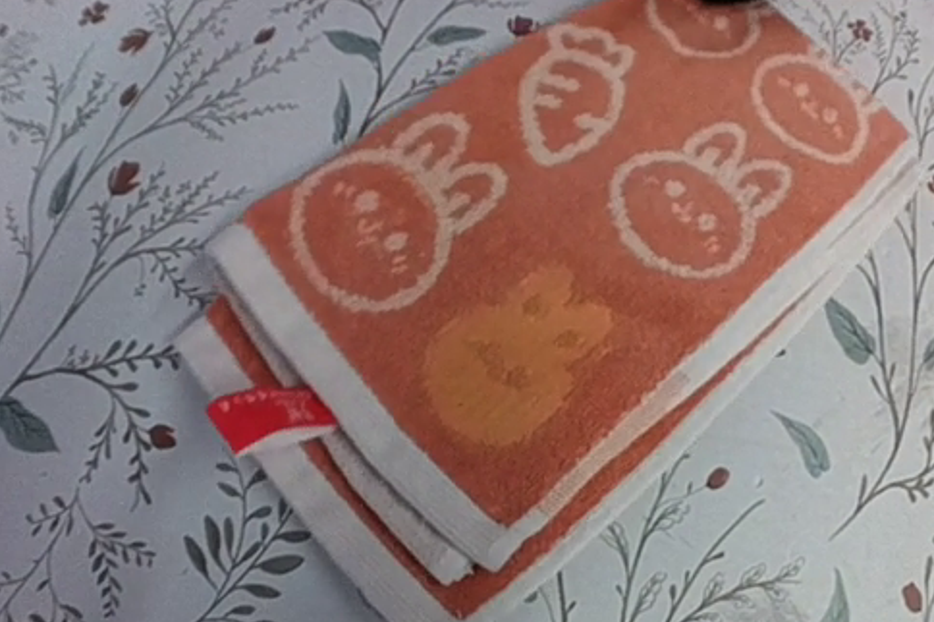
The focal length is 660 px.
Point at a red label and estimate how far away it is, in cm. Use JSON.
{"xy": [263, 418], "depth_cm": 17.6}
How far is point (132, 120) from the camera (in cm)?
21.4
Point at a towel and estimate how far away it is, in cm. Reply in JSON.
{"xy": [529, 286], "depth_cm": 19.5}
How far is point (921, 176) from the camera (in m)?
0.237
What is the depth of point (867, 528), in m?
0.195
